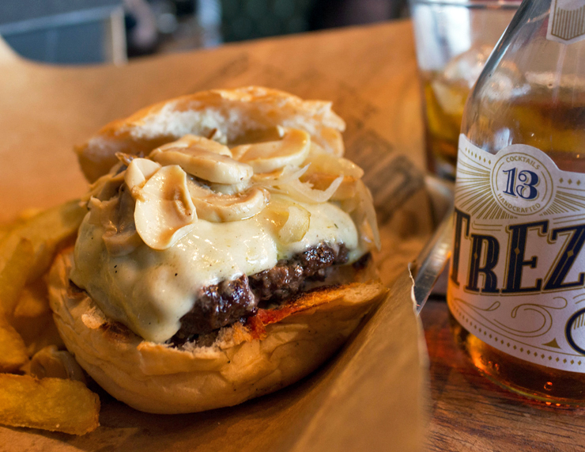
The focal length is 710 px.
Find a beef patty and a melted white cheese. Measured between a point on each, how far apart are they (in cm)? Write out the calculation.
Beef patty: at (256, 290), depth ≈ 23.1 cm
Melted white cheese: at (191, 266), depth ≈ 21.6 cm
Difference in the image plane ≈ 2.1 cm
Depth difference = 23.1 - 21.6 = 1.5 cm
Straight-line distance = sqrt(difference in the image plane^2 + depth difference^2) = sqrt(2.1^2 + 1.5^2) = 2.6 cm
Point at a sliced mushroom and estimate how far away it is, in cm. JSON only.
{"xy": [203, 160], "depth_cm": 24.0}
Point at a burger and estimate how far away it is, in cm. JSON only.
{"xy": [215, 251], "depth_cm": 22.1}
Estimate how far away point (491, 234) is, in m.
0.222
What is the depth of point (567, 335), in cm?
21.1
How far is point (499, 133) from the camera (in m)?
0.223
